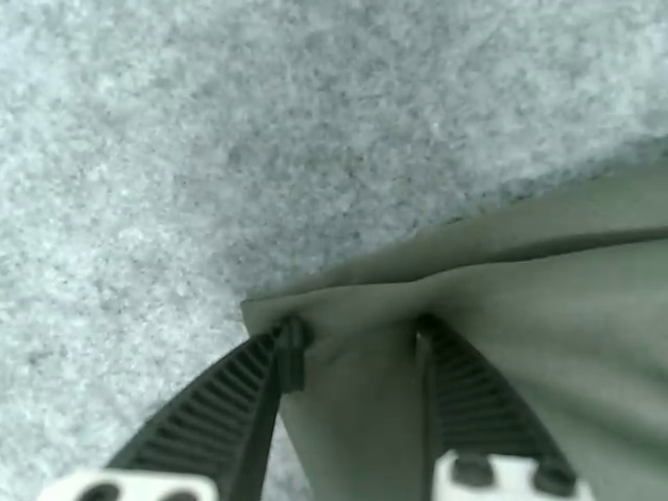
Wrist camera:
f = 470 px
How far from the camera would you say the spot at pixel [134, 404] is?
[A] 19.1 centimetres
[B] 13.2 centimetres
[B]
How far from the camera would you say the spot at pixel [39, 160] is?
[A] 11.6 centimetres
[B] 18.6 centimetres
[A]
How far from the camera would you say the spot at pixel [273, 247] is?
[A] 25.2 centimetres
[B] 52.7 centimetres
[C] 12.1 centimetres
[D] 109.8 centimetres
[C]
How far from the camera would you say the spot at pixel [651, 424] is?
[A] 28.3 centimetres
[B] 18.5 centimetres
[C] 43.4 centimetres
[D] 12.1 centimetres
[D]
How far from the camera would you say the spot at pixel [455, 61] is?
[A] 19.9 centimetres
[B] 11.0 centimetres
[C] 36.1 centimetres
[B]
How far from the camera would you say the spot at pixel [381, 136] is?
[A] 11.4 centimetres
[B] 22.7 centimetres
[A]
